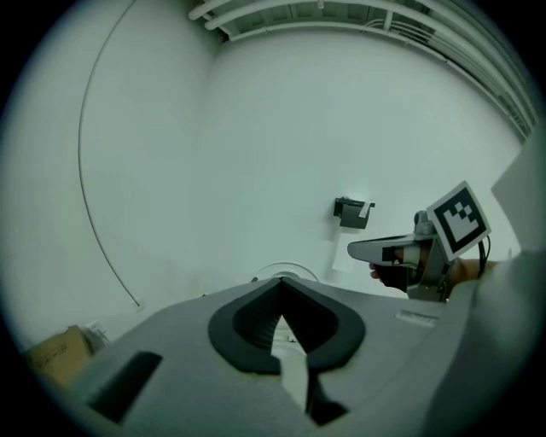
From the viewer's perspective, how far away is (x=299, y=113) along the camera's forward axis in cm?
61.7

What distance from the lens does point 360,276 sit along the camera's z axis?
26.06 inches

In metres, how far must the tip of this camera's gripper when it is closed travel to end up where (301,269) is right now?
0.437

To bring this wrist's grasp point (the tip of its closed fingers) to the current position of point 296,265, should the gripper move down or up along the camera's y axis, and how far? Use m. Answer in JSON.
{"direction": "down", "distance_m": 0.149}

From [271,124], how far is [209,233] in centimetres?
87.5

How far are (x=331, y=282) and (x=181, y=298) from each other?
117.5cm

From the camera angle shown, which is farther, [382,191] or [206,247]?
[206,247]

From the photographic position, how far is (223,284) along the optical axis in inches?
38.90

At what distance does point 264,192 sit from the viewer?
0.752 m

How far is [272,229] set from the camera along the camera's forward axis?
77.6 cm

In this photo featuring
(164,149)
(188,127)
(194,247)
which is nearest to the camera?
(164,149)

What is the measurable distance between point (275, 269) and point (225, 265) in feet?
1.967

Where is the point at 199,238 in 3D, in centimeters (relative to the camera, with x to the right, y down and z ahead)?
(-63.0, 18.1, 97.1)

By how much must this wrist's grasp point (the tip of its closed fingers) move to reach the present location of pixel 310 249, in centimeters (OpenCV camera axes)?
(19.8, 14.1, 62.3)

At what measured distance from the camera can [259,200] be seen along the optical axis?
76.9 centimetres

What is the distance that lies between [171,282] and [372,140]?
1.608 metres

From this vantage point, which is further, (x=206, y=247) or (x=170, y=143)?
(x=206, y=247)

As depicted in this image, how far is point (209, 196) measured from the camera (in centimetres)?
87.2

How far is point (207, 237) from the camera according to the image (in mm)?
940

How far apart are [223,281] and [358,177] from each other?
3.978ft

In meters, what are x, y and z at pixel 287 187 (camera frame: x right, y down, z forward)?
(0.071, -0.166, 0.710)

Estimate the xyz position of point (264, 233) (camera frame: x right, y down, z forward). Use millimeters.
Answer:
(-64, 104, 794)

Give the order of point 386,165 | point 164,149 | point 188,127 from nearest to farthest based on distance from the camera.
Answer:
point 386,165
point 164,149
point 188,127

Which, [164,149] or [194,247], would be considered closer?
[164,149]

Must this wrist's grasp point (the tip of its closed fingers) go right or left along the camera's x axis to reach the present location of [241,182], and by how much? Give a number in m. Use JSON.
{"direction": "left", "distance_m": 0.224}

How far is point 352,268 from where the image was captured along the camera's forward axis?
669 mm

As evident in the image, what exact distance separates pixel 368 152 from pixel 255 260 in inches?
37.28
